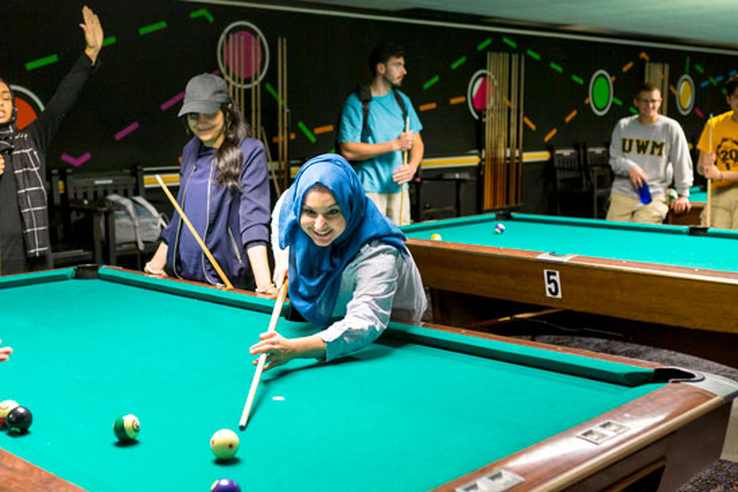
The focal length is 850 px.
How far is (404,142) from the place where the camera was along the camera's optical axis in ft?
17.4

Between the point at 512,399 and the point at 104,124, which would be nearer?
the point at 512,399

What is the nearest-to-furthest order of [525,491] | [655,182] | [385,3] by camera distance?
[525,491] < [655,182] < [385,3]

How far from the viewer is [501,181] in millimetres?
9045

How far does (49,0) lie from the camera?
214 inches

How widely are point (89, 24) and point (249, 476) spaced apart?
13.0 feet

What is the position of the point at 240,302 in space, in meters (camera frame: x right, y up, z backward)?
(-0.39, -0.17, -2.56)

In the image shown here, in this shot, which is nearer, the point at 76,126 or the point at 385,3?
the point at 76,126

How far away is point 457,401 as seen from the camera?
1713 mm

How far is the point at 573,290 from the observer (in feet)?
11.0

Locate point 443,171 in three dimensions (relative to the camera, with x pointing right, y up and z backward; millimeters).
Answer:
(742, 740, -8506)

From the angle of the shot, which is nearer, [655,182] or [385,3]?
[655,182]

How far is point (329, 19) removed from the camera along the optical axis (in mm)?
7195

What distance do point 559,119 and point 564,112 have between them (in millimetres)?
126

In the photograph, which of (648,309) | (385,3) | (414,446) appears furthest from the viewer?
(385,3)

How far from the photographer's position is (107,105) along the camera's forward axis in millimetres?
5843

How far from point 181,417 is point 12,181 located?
2793 millimetres

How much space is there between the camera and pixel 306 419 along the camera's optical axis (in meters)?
1.61

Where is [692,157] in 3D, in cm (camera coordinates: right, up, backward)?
(429, 119, -1152)

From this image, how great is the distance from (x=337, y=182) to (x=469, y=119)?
6.73 m

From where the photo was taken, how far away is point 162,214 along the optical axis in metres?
6.00

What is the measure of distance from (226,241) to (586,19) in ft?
19.8

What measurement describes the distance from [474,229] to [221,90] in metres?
1.94
